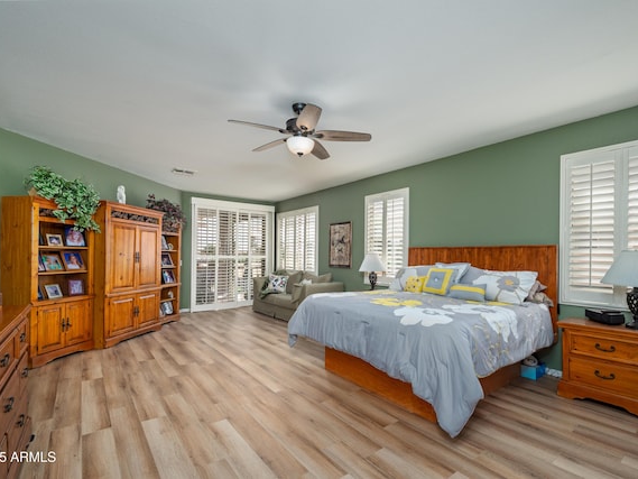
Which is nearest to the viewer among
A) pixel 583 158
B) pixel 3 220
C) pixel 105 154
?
pixel 583 158

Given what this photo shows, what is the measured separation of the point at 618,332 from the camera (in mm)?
2470

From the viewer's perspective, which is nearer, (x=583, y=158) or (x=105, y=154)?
(x=583, y=158)

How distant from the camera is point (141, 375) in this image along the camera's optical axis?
340cm

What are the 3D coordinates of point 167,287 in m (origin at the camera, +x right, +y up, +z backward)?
(-2.74, -0.88, -6.03)

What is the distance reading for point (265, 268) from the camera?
26.1 ft

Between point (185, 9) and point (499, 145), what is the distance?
3.53 m

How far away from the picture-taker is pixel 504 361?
2.51 m

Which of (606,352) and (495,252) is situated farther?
(495,252)

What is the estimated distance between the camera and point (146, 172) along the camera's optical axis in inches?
215

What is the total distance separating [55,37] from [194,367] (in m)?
3.07

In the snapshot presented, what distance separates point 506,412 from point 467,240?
2.16 meters

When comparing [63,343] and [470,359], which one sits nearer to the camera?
[470,359]

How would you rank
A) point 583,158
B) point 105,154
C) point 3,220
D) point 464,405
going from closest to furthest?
point 464,405
point 583,158
point 3,220
point 105,154

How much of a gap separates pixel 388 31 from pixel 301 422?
8.98 ft

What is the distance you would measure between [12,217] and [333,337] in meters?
3.73

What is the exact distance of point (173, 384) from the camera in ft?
10.4

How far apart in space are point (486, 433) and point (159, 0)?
337cm

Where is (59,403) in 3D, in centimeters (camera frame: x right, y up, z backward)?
(-214, -136, -279)

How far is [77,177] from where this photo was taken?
4.57 meters

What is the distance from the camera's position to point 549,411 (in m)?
2.55

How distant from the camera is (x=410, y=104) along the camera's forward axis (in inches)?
113

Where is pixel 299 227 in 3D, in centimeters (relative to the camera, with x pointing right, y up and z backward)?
(-41, 28, -731)
